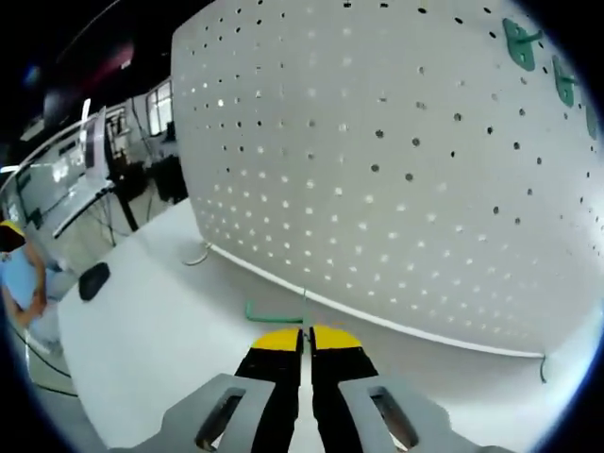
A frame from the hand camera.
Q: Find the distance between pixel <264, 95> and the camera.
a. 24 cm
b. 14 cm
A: b
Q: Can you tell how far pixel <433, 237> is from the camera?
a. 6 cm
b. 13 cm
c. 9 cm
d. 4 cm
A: b
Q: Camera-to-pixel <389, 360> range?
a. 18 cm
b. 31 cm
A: a
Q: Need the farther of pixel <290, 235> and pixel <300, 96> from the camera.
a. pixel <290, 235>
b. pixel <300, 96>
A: a
